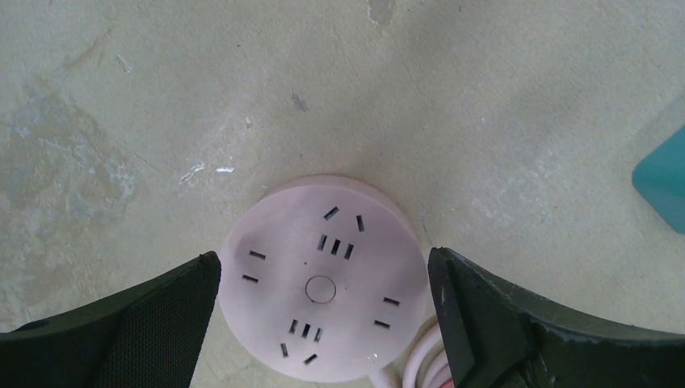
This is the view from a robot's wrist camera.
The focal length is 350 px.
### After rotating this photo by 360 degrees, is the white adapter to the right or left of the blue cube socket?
left

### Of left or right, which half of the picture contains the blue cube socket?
right

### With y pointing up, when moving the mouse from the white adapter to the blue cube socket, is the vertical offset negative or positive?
positive

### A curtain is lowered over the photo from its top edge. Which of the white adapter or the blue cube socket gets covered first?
the blue cube socket

